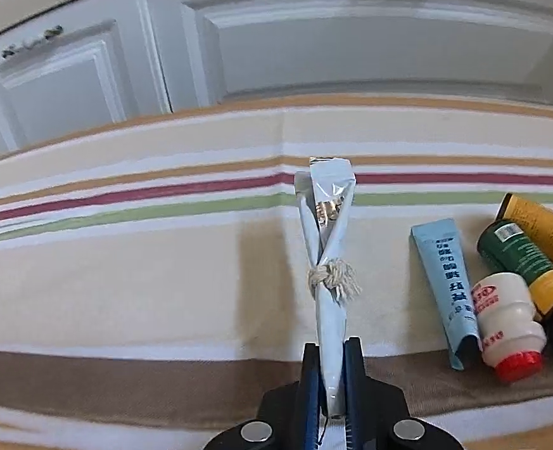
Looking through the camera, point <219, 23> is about 52.7 centimetres away.
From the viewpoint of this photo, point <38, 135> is 60.2 centimetres away.
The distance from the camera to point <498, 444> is 10.4 centimetres.
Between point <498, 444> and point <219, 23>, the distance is 59.3 centimetres.
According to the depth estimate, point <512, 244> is 14.8 centimetres from the camera.
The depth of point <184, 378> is 14.3 centimetres.
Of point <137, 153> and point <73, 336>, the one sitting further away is point <137, 153>.
